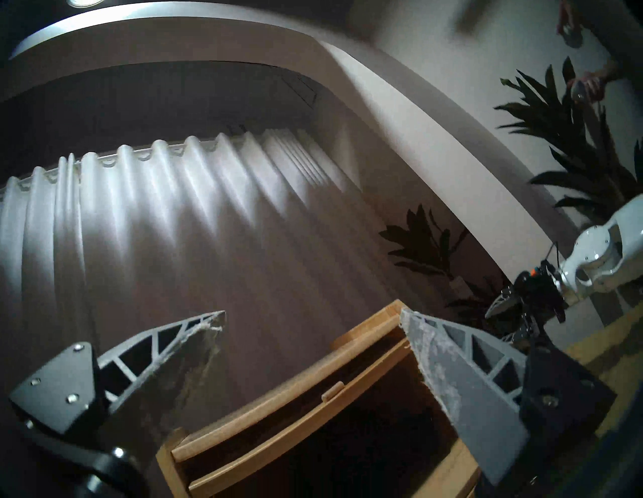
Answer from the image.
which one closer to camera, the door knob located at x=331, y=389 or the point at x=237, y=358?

the door knob located at x=331, y=389

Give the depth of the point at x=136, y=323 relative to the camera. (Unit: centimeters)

92.9 centimeters from the camera.

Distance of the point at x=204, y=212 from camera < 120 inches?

Yes

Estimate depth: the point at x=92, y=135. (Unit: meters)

The point at x=92, y=135 sits about 1.439 meters away.

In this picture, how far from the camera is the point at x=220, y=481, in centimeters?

The camera is 18.4 centimeters from the point at x=220, y=481.

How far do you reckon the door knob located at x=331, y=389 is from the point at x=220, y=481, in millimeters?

Just about 154 millimeters.

